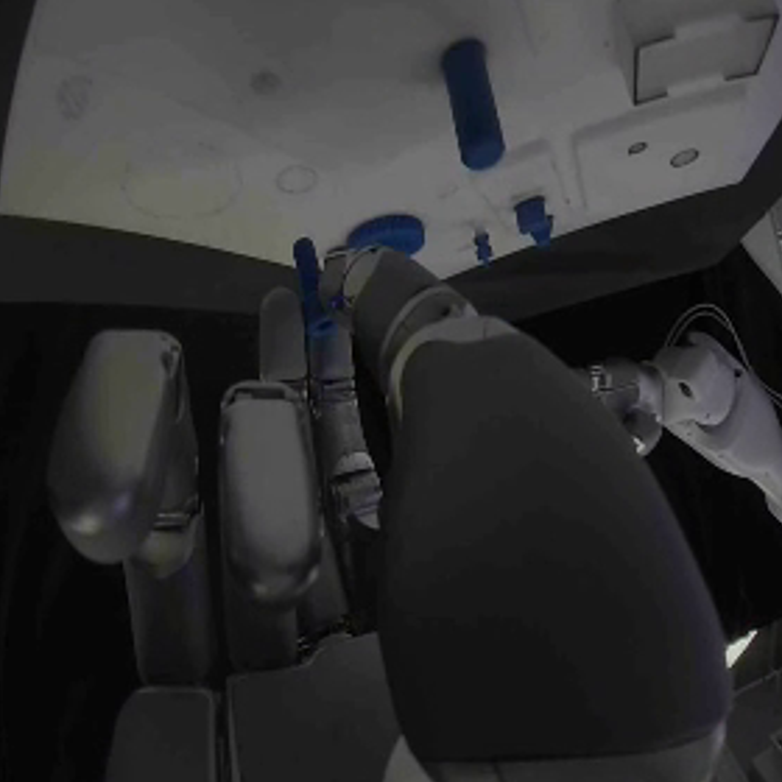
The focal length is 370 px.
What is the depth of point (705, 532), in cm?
107.9
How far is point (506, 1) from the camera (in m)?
0.094
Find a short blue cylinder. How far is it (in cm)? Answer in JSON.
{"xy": [481, 141], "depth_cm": 11.3}
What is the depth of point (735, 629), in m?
1.076
